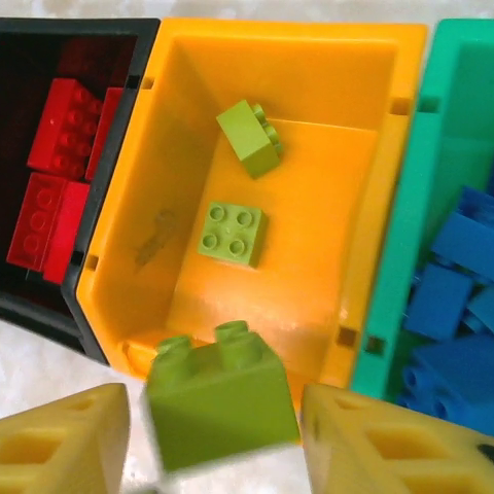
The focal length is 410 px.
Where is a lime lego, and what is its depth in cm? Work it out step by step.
Position in the image: (218, 407)
Edge pixels: (148, 412), (286, 376)
Size in the image = sqrt((286 - 148)^2 + (412 - 376)^2) = 143 px
Real size ≈ 3.1 cm
Depth = focal length * real size / size in the image = 410 * 3.1 / 143 = 8.9 cm
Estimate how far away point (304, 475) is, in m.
0.213
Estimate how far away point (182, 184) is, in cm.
23.1
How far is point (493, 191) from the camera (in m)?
0.187
